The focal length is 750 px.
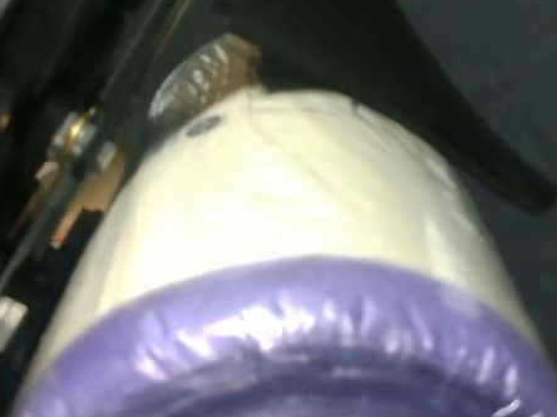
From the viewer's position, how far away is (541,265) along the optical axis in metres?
0.360

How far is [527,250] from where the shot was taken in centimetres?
36.2

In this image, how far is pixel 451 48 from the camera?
0.366 meters

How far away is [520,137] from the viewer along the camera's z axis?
13.79 inches

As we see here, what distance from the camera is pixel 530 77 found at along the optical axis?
349mm

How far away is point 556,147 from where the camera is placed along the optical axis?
0.347m
